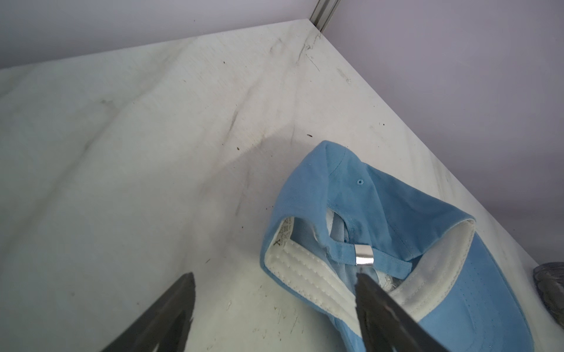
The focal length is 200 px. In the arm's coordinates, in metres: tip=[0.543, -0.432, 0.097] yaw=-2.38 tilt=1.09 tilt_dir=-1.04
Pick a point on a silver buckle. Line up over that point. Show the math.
Silver buckle: at (363, 257)
Where the gripper would land: (241, 293)
Offset right in the image ≈ 0.117 m
Offset up in the image ≈ 0.032 m
Image right, in the arm's axes = (cos(yaw), sin(yaw)) = (cos(-2.38), sin(-2.38)) = (-0.724, -0.690)
Image up, in the arm's axes = (-sin(yaw), cos(yaw)) = (0.690, -0.724)
Move = offset right × image right + offset up × image up = 0.117 × (-0.724, -0.690) + 0.032 × (0.690, -0.724) = (-0.063, -0.104) m
Target = tip + move = (0.543, -0.432) + (-0.063, -0.104) = (0.480, -0.536) m
Length of the move = √((-0.063)² + (-0.104)²) = 0.122 m
Lined up before moving (within 0.02 m)? 0.122 ≥ 0.02, so no
